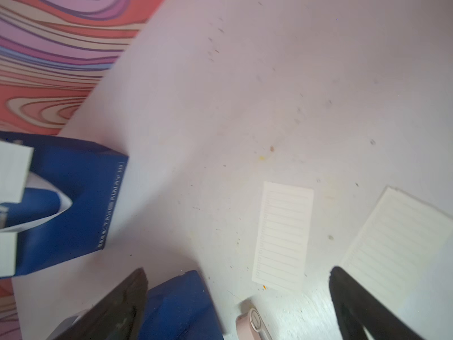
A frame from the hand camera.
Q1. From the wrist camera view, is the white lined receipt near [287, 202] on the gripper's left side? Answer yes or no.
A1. No

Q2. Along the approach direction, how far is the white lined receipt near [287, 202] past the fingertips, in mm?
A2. 168 mm

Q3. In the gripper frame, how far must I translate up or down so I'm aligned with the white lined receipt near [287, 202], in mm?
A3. Down: 77 mm

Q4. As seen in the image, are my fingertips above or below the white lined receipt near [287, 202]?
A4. Below

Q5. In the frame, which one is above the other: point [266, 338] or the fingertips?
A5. The fingertips

